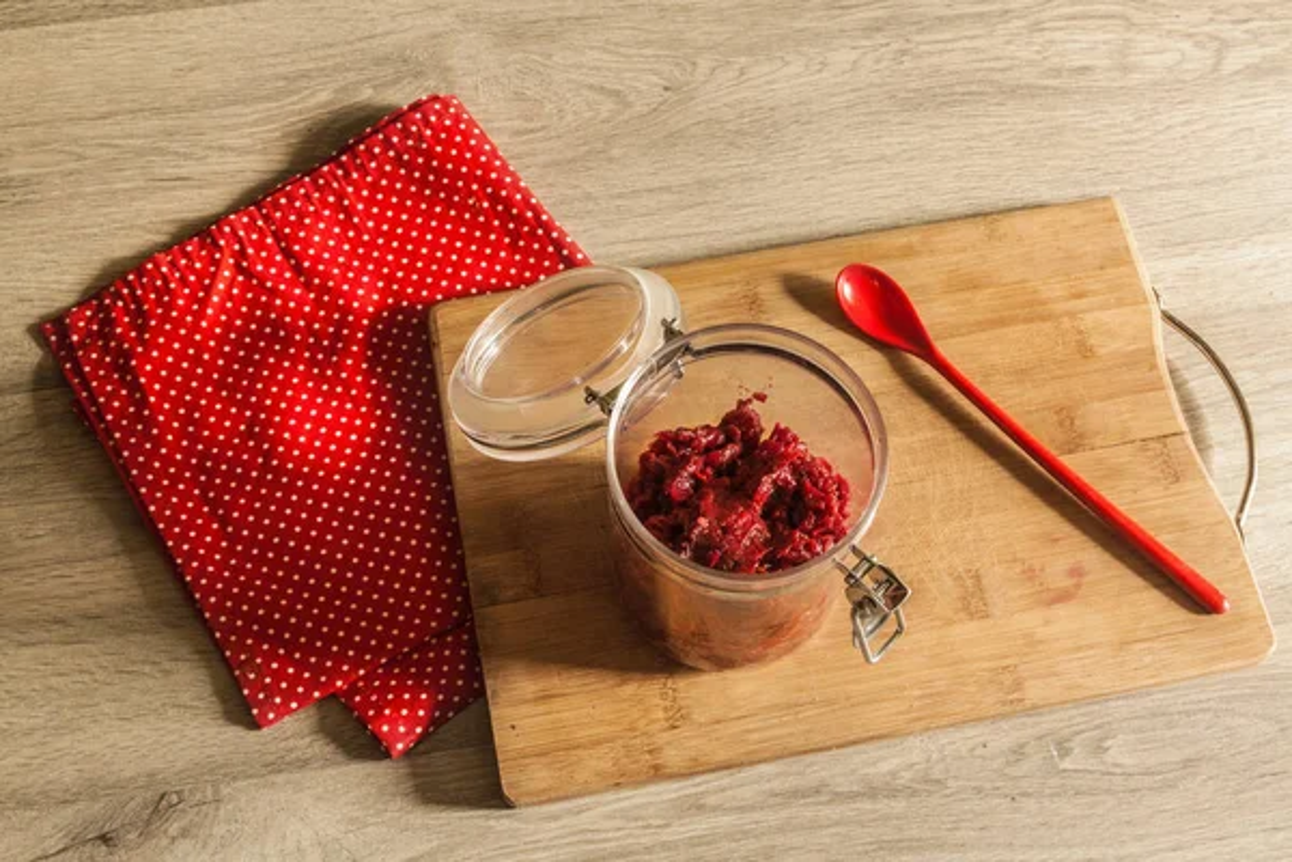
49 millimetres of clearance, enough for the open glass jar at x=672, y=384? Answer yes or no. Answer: No.
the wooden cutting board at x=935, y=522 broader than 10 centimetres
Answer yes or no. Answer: Yes.
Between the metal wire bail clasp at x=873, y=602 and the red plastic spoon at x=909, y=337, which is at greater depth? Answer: The red plastic spoon.
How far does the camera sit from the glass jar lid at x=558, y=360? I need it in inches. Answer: About 29.9 inches.
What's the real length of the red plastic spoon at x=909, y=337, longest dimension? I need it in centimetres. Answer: About 22.4 centimetres.
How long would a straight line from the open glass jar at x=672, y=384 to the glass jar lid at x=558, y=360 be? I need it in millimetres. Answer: About 49 millimetres.
